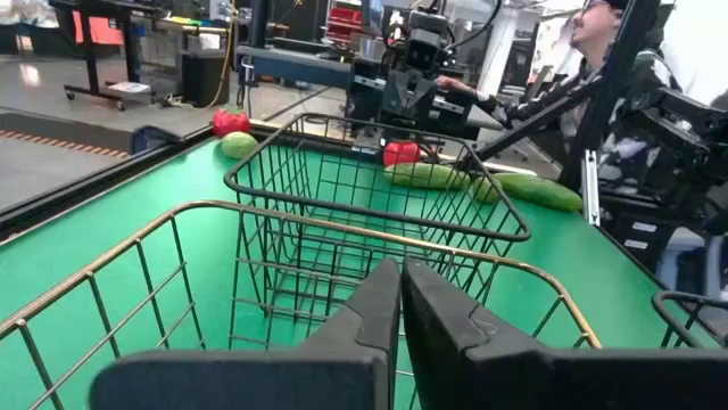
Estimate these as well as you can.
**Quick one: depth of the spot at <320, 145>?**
29.4 inches

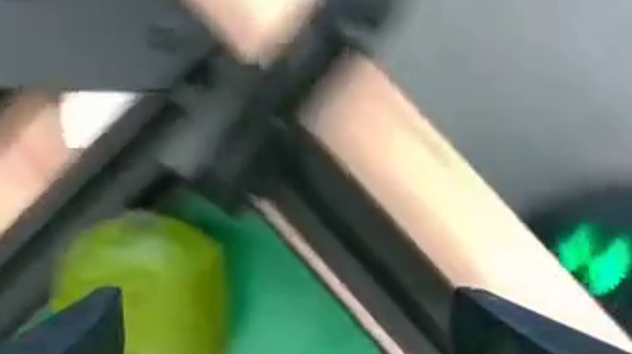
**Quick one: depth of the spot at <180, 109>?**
6.2 inches

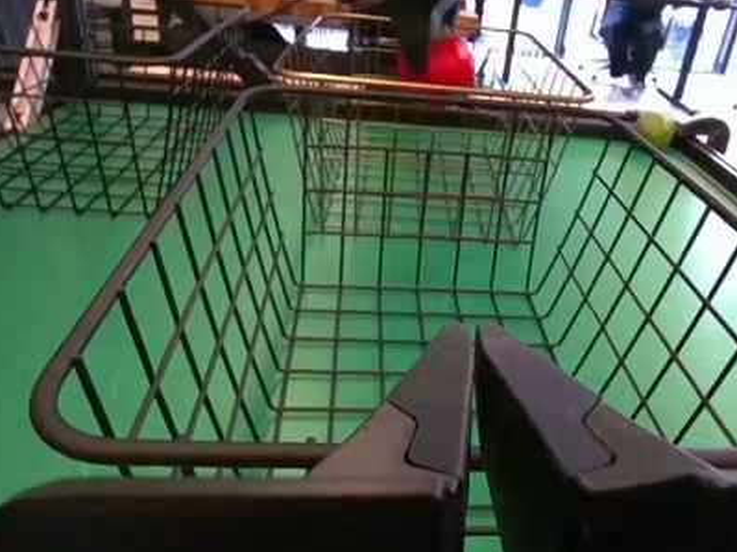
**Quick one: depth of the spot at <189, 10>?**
27.5 inches

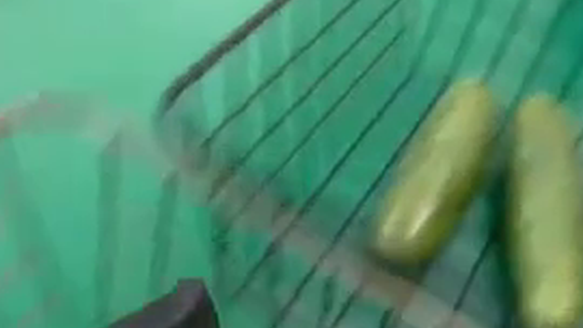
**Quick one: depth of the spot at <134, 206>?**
15.1 inches

